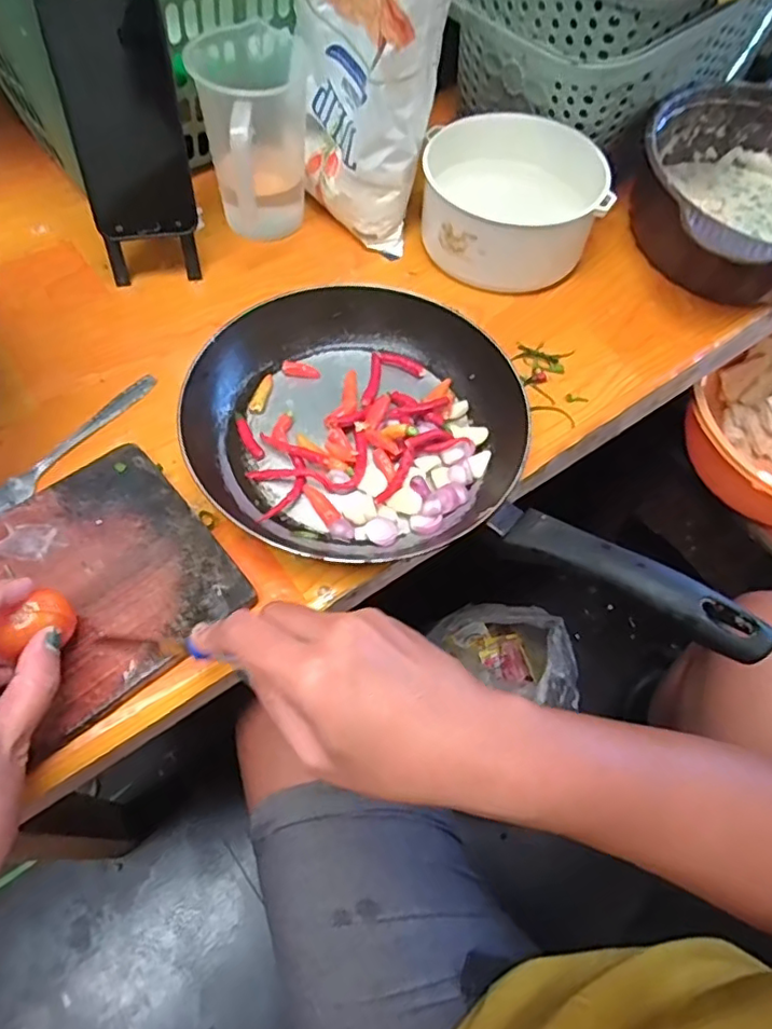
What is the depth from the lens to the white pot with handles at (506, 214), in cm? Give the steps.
Opposite edges: (421, 202), (615, 202)
Actual span across the view ≈ 16.8 cm
Span in the image = 615 - 421 = 194 px
Focal length ≈ 610 px
Distance from the camera = focal length · actual span / span in the image = 610 · 16.8 / 194 = 52.8 cm
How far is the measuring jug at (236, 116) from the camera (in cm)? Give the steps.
Opposite edges: (232, 25), (287, 237)
Actual span across the view ≈ 18.4 cm
Span in the image = √((287 - 232)² + (237 - 25)²) = 219 px
Distance from the camera = focal length · actual span / span in the image = 610 · 18.4 / 219 = 51.3 cm
